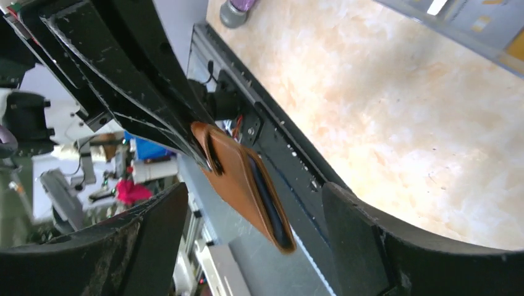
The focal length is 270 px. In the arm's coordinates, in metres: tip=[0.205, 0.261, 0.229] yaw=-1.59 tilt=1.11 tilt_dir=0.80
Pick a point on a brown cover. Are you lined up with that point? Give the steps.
Brown cover: pixel (232, 180)
Spot straight below the gripper: (255, 186)
Offset right in the image ~ -0.021 m
Offset up in the image ~ -0.001 m
Image right, in the arm's axes = (cos(yaw), sin(yaw)) = (cos(-1.59), sin(-1.59)) = (-0.019, -1.000)
Image up, in the arm's axes = (-sin(yaw), cos(yaw)) = (1.000, -0.019)
Move = offset right * image right + offset up * image up = -0.021 * (-0.019, -1.000) + (-0.001) * (1.000, -0.019) = (-0.001, 0.021) m
Goal = tip + move = (0.205, 0.261) + (-0.001, 0.021) = (0.204, 0.282) m
Length of the move = sqrt((-0.001)**2 + 0.021**2) = 0.021 m
Lined up (within 0.02 m)? 0.021 >= 0.02, so no
